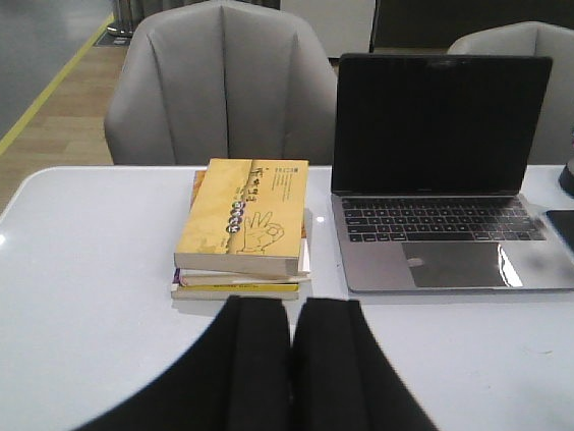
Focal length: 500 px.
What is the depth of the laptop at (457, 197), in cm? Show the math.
Physical size ≈ 31.8 cm
Opposite edges: (455, 55), (459, 290)
Size in pixels = sqrt((459 - 455)^2 + (290 - 55)^2) = 235 px
Distance = focal length * physical size / size in pixels = 500 * 31.8 / 235 = 67.7 cm
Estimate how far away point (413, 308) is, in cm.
60.2
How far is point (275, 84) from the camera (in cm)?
105.5
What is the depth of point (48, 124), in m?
2.599
